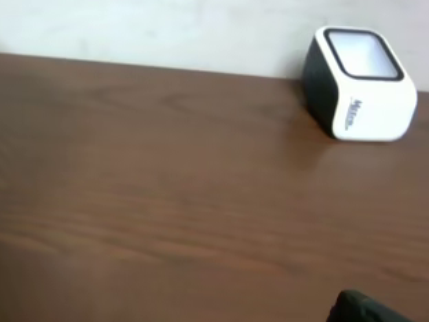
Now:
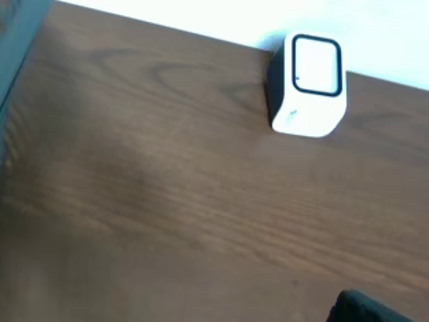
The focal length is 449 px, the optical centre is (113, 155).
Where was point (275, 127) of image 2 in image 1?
[336, 133]
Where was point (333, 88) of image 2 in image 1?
[393, 73]
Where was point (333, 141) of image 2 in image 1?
[408, 145]
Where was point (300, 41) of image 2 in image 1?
[333, 35]
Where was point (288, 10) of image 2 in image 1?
[304, 20]
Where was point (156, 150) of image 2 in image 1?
[194, 168]
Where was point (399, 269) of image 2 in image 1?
out of view
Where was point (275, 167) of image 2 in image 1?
[356, 173]
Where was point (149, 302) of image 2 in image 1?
out of view
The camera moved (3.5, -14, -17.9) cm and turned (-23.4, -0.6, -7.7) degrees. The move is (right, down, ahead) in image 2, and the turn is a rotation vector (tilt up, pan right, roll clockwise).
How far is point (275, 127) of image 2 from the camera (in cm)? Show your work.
Same point in image 1: (336, 133)
Lens distortion: small
Corrected for the turn = (336, 133) rotated by (23.4, 0.6, 7.7) degrees = (378, -30)
Shift in y = -30 - 127 = -157 px
Pixels from centre = -30 - 155 = -185 px
Depth = (focal length × move down - pixels from centre × move ahead) / shift = (449 × (-14) - (-185) × (-17.9)) / (-157) = (-6286 - 3311.5) / (-157) = -9597.5 / (-157) = 61.1 cm
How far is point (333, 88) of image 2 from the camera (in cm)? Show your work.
Same point in image 1: (393, 73)
Lens distortion: small
Corrected for the turn = (393, 73) rotated by (23.4, 0.6, 7.7) degrees = (469, -96)
Shift in y = -96 - 88 = -184 px
Pixels from centre = -96 - 155 = -251 px
Depth = (focal length × move down - pixels from centre × move ahead) / shift = (449 × (-14) - (-251) × (-17.9)) / (-184) = (-6286 - 4492.9) / (-184) = -10778.9 / (-184) = 58.6 cm
